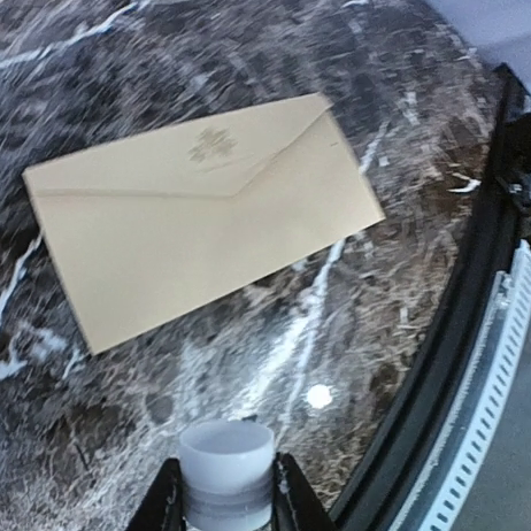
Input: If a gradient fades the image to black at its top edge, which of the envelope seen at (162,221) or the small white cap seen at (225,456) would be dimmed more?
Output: the envelope
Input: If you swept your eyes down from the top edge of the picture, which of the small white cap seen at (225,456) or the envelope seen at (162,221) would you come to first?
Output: the envelope
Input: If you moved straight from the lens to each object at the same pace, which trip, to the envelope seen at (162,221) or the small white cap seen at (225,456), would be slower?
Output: the envelope
